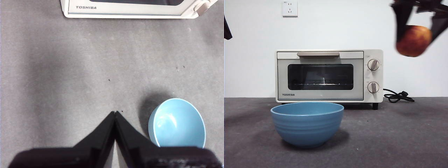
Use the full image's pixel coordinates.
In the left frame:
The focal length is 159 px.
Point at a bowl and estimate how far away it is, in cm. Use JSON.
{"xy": [176, 123], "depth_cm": 36.7}
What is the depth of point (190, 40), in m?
0.461
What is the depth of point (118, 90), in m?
0.347
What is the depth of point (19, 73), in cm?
29.3
